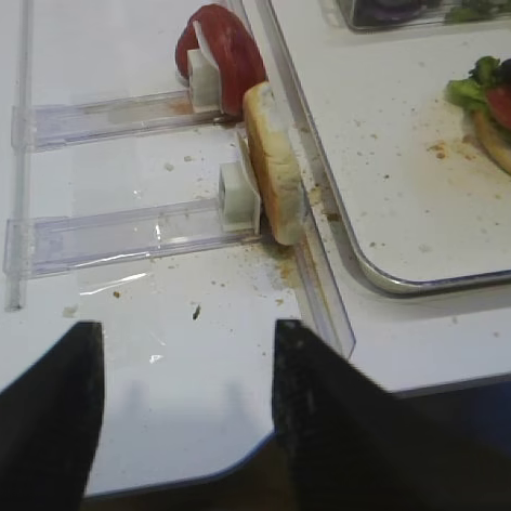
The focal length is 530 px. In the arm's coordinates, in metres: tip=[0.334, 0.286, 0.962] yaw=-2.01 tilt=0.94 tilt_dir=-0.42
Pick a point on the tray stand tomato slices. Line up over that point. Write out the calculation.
Tray stand tomato slices: at (222, 44)
Spot straight below the gripper: (196, 472)
Gap right in the image ≈ 0.023 m
Gap up in the image ≈ 0.245 m
Image right, in the arm's axes = (cos(yaw), sin(yaw)) = (cos(-2.01), sin(-2.01)) = (-0.425, -0.905)
Image up, in the arm's axes = (-sin(yaw), cos(yaw)) = (0.905, -0.425)
Move = gap right × image right + gap up × image up = 0.023 × (-0.425, -0.905) + 0.245 × (0.905, -0.425) = (0.212, -0.125) m
Target = tip + move = (0.334, 0.286) + (0.212, -0.125) = (0.546, 0.161) m
Distance to move = √(0.212² + (-0.125)²) = 0.246 m
Lined up already (within 0.02 m)? 0.246 ≥ 0.02, so no
